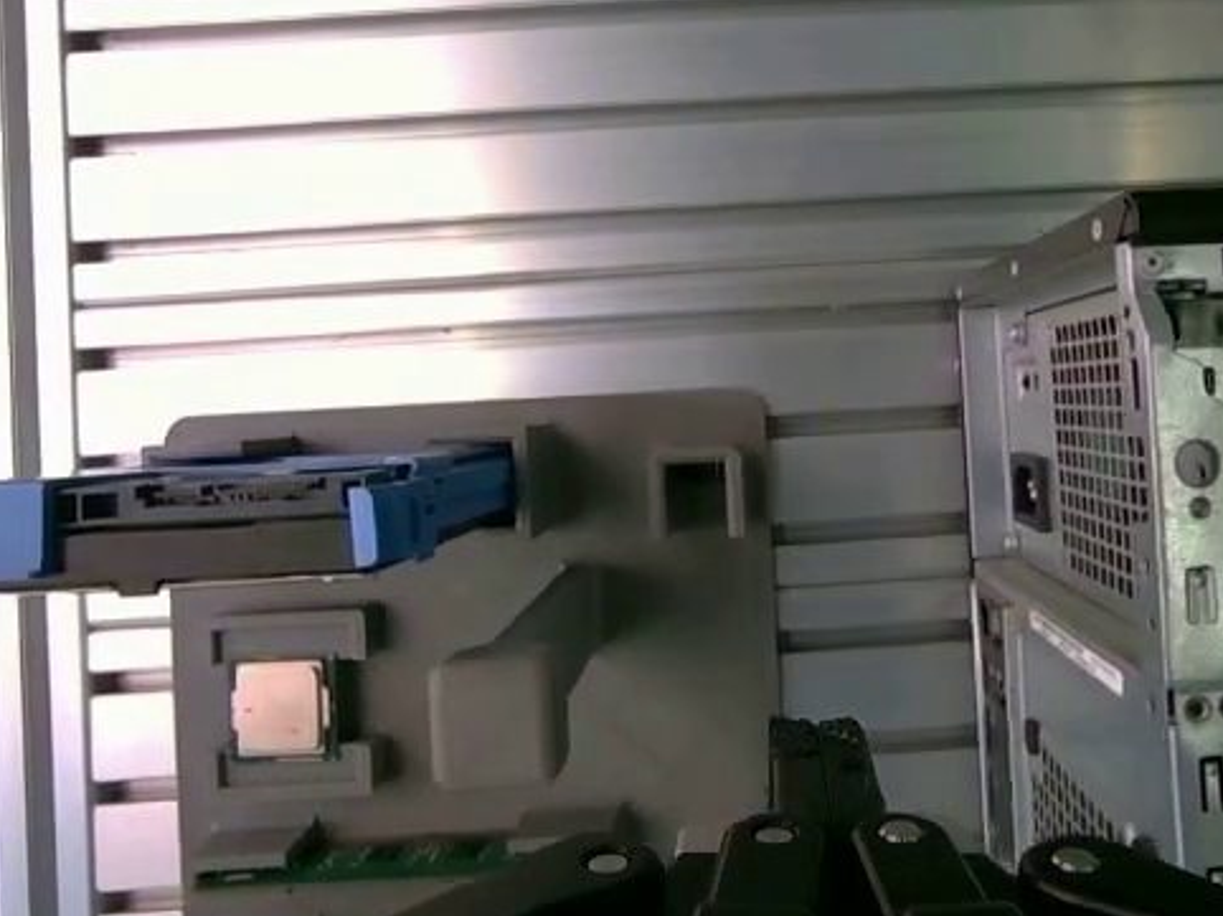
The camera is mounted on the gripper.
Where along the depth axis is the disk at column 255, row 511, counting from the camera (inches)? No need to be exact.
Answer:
Roughly 8 in.
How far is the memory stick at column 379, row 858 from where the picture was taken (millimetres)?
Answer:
Estimated at 341 mm.
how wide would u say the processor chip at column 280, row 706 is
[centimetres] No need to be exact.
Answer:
Approximately 3 cm.
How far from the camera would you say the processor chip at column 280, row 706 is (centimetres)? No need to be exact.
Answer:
It's 35 cm away.
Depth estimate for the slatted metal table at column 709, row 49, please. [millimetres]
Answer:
Around 378 mm.
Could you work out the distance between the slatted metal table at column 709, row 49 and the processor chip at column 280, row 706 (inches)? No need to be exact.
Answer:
11 in
